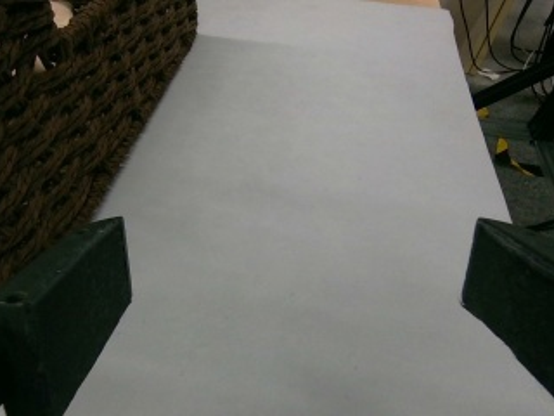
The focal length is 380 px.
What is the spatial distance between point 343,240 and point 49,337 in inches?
5.74

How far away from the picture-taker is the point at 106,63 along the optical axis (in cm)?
18.1

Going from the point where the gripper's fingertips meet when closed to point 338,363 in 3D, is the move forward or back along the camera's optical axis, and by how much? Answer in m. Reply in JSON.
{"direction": "forward", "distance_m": 0.036}

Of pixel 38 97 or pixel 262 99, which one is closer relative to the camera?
pixel 38 97

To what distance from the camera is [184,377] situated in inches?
5.56

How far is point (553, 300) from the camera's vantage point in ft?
0.230

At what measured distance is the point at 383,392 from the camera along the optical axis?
0.142 m

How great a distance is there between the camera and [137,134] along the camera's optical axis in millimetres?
226

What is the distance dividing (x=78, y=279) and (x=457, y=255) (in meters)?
0.171

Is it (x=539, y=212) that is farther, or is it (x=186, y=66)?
(x=539, y=212)

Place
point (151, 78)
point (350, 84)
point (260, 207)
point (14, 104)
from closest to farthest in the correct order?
1. point (14, 104)
2. point (260, 207)
3. point (151, 78)
4. point (350, 84)

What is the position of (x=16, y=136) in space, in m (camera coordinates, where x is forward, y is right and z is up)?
(0.131, -0.093, 0.026)

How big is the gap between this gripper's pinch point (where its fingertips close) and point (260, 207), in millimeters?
87

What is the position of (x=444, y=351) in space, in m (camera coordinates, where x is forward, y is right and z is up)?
(0.154, 0.067, -0.058)

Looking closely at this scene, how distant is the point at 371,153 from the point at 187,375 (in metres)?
0.160

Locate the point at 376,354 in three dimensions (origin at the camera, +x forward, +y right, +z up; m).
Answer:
(0.152, 0.040, -0.058)

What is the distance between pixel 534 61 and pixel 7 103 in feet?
5.630

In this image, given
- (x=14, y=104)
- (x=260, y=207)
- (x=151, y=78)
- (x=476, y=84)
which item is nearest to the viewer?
(x=14, y=104)

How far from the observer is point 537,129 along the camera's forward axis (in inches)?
48.01

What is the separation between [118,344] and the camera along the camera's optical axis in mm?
147

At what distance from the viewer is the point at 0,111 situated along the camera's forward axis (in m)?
0.123

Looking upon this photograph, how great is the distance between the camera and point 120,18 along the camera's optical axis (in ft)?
0.619

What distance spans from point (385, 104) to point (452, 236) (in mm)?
113

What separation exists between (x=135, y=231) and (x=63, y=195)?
0.122 feet

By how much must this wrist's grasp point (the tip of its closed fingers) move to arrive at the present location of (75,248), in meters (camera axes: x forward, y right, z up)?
(-0.041, -0.044, -0.002)

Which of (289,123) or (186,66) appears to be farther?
(186,66)

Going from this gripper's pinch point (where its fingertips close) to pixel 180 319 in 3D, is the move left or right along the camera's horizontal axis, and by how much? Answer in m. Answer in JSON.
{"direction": "left", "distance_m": 0.045}
